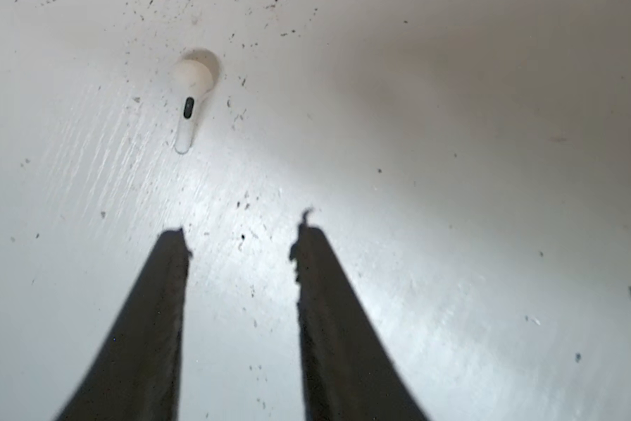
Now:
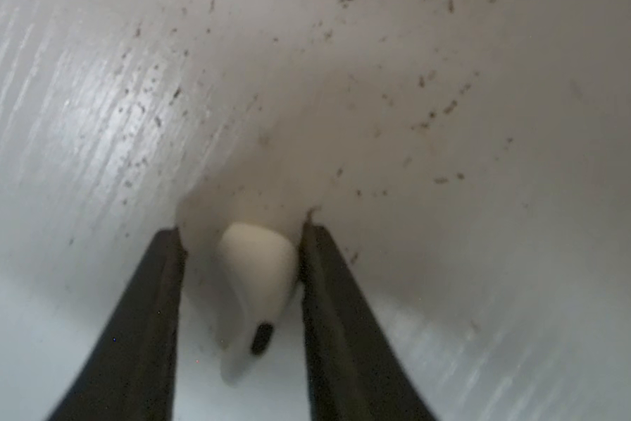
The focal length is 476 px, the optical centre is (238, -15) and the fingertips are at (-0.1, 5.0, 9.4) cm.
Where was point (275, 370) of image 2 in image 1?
[206, 138]
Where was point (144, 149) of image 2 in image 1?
[135, 32]
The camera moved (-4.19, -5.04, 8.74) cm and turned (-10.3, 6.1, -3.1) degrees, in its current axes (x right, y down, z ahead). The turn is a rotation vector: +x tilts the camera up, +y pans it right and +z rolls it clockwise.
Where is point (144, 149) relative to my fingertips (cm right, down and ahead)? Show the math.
Match in image 1: (135, 32)
Lens distortion: small
Without the rotation = (135, 32) rotated by (10.3, -6.1, 3.1) degrees = (80, -61)
Shift in y = -61 - 149 = -210 px
Pixels from centre = -61 - (-15) = -46 px
Depth = (focal length × move down - pixels from centre × move ahead) / shift = (476 × (-5.04) - (-46) × 8.74) / (-210) = (-2399.04 - (-402.04)) / (-210) = -1997 / (-210) = 9.5 cm
Right of the camera ≈ -1.9 cm
Down from the camera ≈ 3.1 cm
From the fingertips = (right, down, depth) - fingertips = (-1.9, 3.1, 9.5) - (-0.1, 5.0, 9.4) = (-1.8, -1.9, 0.1) cm
Would closing now pinch that exact spot? maybe
